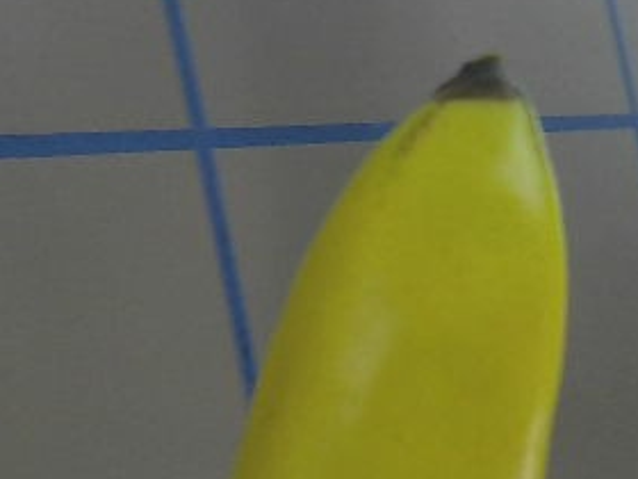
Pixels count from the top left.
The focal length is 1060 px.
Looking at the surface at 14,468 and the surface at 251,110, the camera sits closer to the surface at 14,468.
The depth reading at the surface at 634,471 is 0.694 m.
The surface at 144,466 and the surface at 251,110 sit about 0.184 m from each other.
